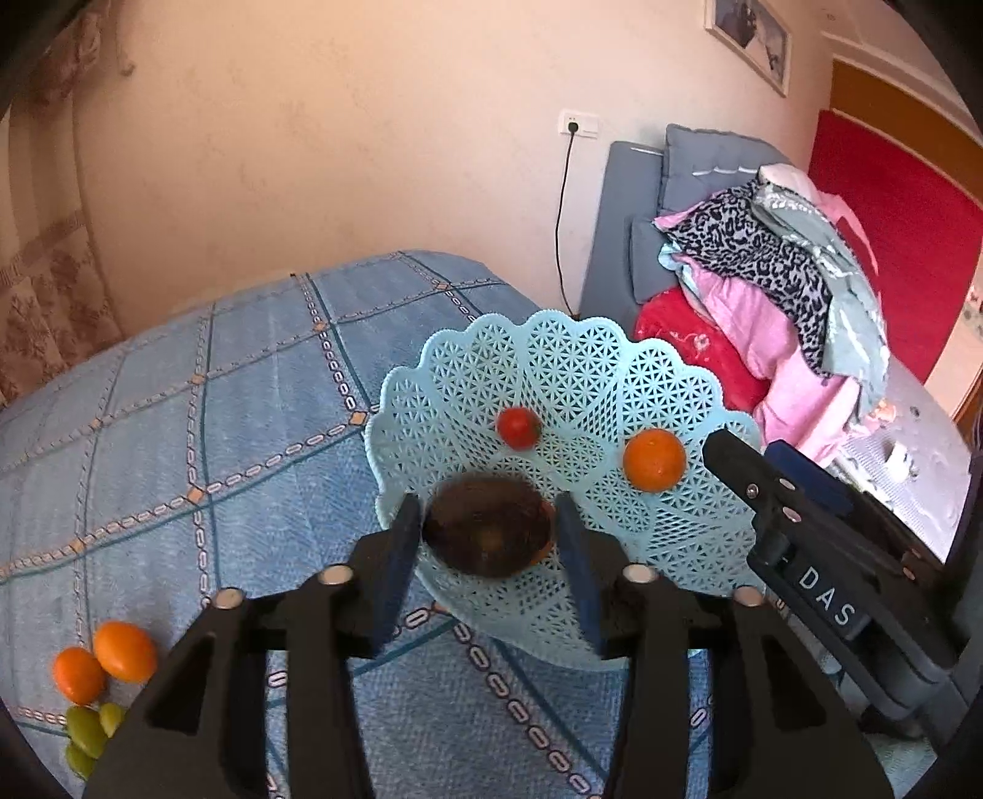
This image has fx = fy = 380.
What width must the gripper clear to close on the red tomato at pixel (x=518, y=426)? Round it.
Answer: 3 centimetres
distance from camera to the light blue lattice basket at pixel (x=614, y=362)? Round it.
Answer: 25 centimetres
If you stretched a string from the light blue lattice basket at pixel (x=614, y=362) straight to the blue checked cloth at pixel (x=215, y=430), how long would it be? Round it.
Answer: 29 centimetres
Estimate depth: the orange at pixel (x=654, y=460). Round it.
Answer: 20 centimetres
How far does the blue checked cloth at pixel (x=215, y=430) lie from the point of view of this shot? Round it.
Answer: 22 centimetres
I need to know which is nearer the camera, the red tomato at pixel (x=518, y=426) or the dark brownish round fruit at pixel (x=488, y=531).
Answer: the dark brownish round fruit
